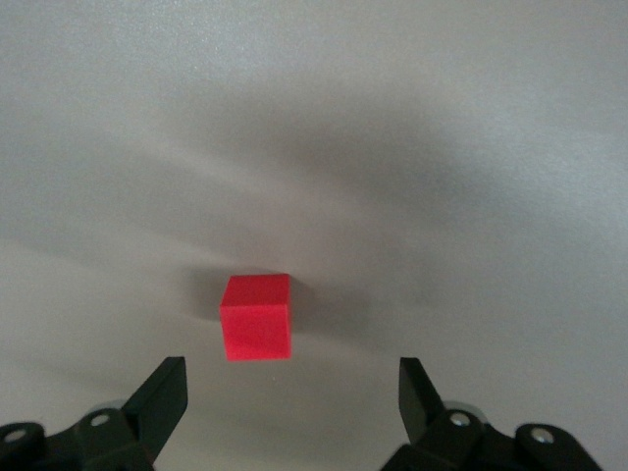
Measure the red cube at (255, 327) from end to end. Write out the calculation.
Real size ≈ 4.8 cm
Endpoints: (254, 275), (256, 361)
Size in the image = √((256 − 254)² + (361 − 275)²) = 86 px
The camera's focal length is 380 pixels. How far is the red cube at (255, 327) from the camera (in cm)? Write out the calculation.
Depth = focal length × real size / size in the image = 380 × 4.8 / 86 = 21.2 cm
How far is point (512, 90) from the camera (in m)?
0.188
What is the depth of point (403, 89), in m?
0.190
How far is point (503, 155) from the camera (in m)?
0.201
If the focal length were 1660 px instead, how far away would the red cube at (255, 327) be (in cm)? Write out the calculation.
Depth = focal length × real size / size in the image = 1660 × 4.8 / 86 = 92.7 cm
